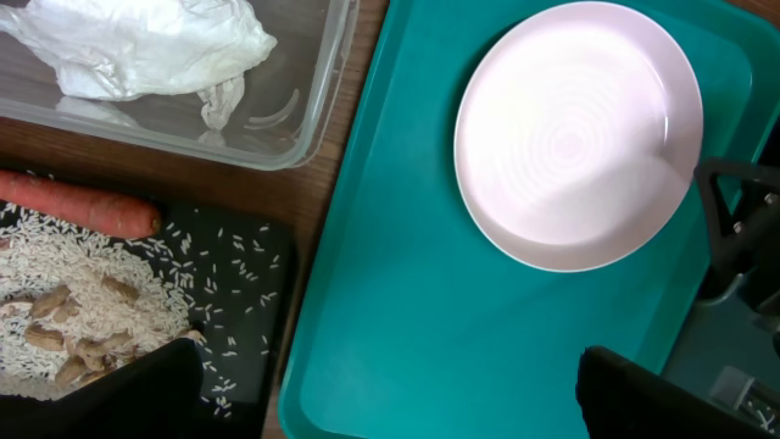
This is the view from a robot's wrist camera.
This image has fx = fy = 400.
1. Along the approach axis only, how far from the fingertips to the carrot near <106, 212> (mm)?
150 mm
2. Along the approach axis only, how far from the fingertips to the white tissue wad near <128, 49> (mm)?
167 mm
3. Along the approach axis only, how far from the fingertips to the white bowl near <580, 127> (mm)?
223 mm
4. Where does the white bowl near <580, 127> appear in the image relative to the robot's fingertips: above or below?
above
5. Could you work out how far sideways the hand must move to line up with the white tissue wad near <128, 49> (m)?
left by 0.146 m
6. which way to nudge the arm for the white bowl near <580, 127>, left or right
right
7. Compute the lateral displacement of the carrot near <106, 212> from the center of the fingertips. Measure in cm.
left by 17.7 cm
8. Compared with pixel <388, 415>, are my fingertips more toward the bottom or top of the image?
top
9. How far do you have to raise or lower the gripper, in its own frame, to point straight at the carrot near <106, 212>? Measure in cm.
down by 3.1 cm
